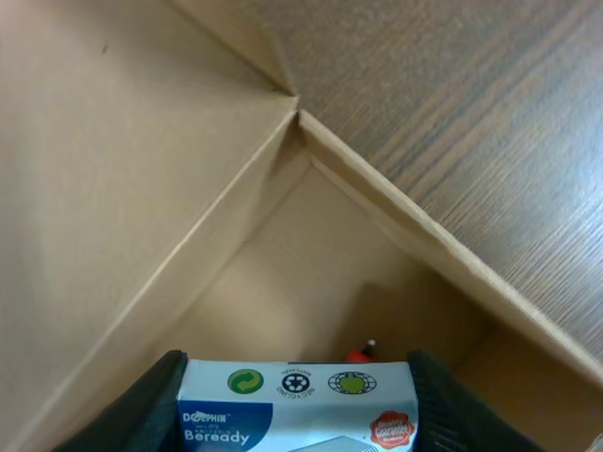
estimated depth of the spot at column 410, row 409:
8.0cm.
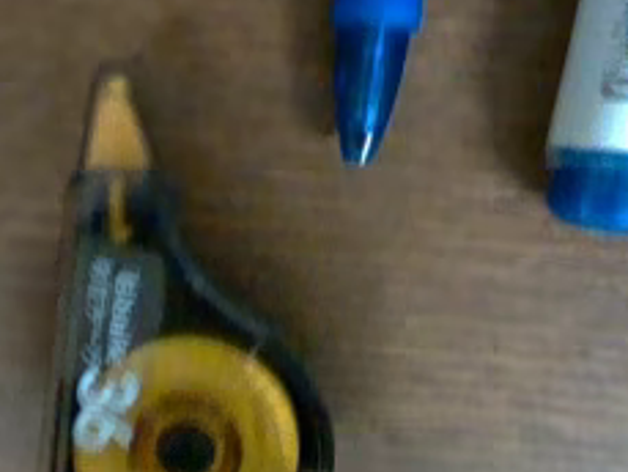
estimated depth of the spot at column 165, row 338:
11.2cm.
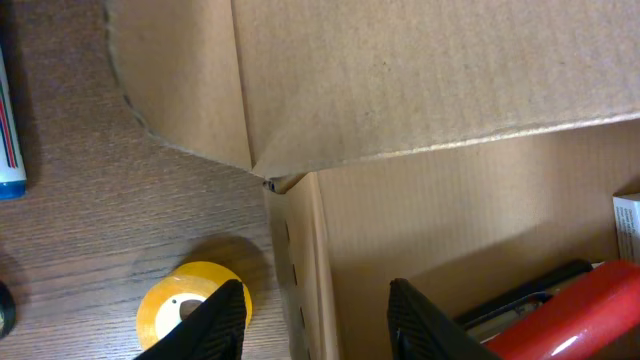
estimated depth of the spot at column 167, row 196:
17.6cm.
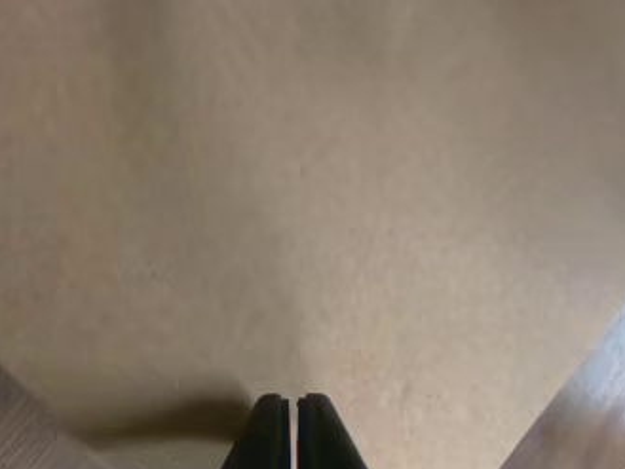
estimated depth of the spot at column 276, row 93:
12.1cm.
